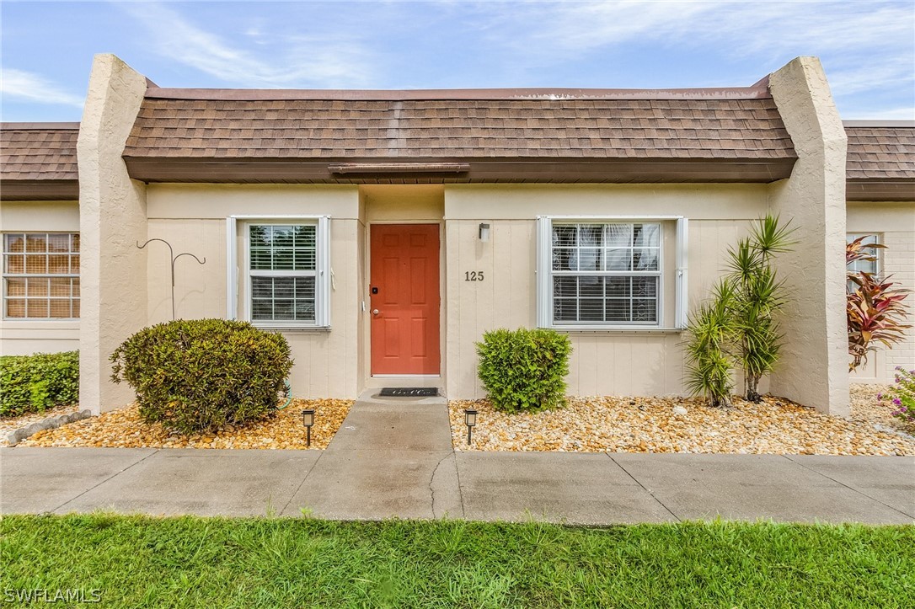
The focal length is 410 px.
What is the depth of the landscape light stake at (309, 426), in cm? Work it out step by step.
Edges: (308, 408), (308, 447)
True span: about 34.7 cm
Span in the image = 447 - 408 = 39 px
Distance from the camera = focal length * true span / span in the image = 410 * 34.7 / 39 = 364.8 cm
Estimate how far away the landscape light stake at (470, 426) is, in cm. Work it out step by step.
Edges: (473, 408), (467, 444)
True span: about 33.1 cm
Span in the image = sqrt((473 - 467)^2 + (444 - 408)^2) = 36 px
Distance from the camera = focal length * true span / span in the image = 410 * 33.1 / 36 = 377.0 cm
